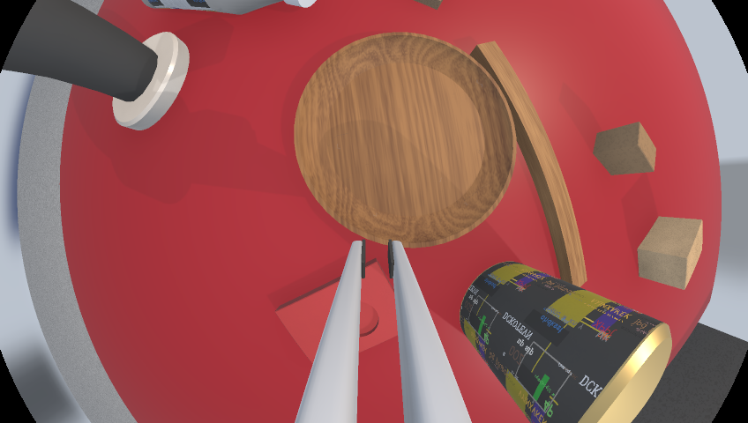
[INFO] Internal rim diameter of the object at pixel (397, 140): 129 millimetres
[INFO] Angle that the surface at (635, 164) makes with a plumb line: 0 deg
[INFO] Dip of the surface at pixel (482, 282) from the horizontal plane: 90 deg
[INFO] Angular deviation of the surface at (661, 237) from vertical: 0 deg
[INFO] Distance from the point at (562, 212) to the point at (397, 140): 125 millimetres
